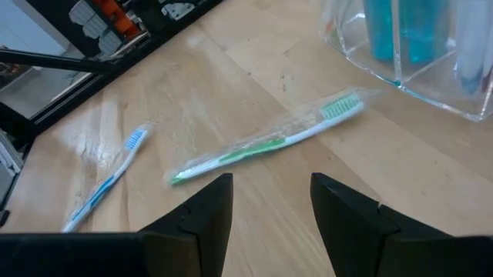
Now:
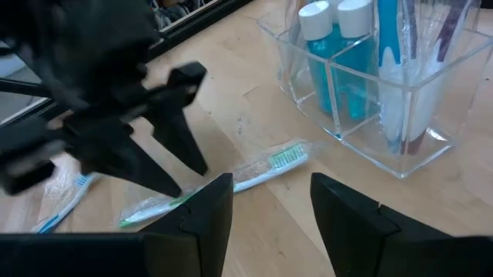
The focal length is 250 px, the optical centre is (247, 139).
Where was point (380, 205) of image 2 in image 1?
on the gripper
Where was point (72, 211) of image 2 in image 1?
[125, 172]
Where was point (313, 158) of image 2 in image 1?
[369, 108]
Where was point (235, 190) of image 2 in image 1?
[284, 145]
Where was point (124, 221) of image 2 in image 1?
[175, 179]
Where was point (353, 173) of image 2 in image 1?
[418, 120]
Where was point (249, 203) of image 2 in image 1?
[301, 156]
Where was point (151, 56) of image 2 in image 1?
[183, 25]
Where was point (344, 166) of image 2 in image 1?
[406, 113]
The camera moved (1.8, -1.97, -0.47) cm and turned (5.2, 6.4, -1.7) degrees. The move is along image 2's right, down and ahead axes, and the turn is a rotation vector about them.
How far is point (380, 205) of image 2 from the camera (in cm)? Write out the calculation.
Match in image 1: it moves with the camera, so can't triangulate
Depth by eye ≈ 7.4 cm
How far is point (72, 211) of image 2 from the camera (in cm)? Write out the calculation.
Match in image 1: (125, 172)
Lens distortion: small
With the camera's turn undone = (125, 172) rotated by (-5.2, -6.4, 1.7) degrees = (84, 194)
Parallax in y = 194 - 211 = -17 px
Pixels from centre = 194 - 139 = 55 px
Depth = (focal length · move down - pixels from centre · move ahead) / parallax = (250 · (-1.97) - 55 · (-0.47)) / (-17) = (-492.5 - (-25.85)) / (-17) = -466.65 / (-17) = 27.4 cm
